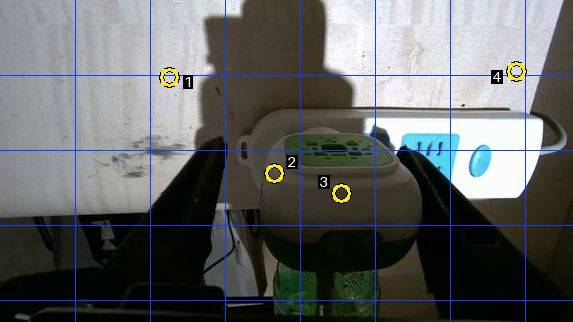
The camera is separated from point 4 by 0.180 m.
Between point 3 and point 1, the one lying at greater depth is point 1.
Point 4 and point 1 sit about 0.217 m from each other.
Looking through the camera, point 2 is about 0.087 m away.
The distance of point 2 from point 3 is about 0.021 m.
